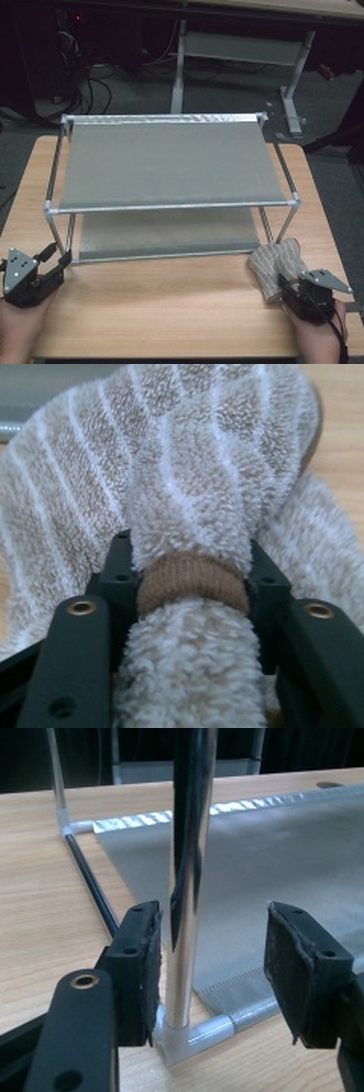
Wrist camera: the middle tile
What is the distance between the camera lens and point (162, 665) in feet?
0.208

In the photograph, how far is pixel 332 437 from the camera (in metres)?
0.173

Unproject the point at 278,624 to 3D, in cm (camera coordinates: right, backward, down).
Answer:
(2.2, -7.7, 1.8)

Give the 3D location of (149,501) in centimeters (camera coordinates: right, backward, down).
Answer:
(-0.9, -9.1, -1.2)

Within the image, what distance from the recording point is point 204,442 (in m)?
0.099

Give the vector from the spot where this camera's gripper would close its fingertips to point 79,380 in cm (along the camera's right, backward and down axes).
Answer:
(-6.1, -8.2, -10.7)

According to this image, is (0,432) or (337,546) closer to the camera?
(337,546)

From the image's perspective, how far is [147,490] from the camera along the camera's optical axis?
94 mm

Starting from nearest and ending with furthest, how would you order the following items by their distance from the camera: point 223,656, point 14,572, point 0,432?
point 223,656 → point 14,572 → point 0,432

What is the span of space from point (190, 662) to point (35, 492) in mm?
80

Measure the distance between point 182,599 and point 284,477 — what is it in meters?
0.057

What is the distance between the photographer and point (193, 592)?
0.073 m

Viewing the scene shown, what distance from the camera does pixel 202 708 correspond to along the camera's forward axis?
0.189 ft

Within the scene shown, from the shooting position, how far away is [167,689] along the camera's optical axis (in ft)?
0.198

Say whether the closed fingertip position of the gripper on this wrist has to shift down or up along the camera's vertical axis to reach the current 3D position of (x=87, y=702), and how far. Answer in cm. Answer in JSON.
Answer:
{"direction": "down", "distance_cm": 1.7}

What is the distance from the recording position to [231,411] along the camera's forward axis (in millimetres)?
106

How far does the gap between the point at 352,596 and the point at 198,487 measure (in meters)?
0.054

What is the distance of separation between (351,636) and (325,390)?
17.5 centimetres

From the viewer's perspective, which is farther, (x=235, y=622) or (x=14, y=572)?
(x=14, y=572)

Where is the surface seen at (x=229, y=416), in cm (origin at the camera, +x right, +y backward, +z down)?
(1.5, -10.5, -4.1)

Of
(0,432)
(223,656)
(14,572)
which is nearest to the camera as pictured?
(223,656)

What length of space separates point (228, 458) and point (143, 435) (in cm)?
3.3

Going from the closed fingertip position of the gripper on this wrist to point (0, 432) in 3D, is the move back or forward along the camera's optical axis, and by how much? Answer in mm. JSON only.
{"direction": "forward", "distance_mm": 51}

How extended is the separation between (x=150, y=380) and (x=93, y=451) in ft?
0.101

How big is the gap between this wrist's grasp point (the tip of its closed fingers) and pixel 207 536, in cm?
3.3

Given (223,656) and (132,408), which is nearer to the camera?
(223,656)

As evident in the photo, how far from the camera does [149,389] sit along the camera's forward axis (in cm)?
11.1
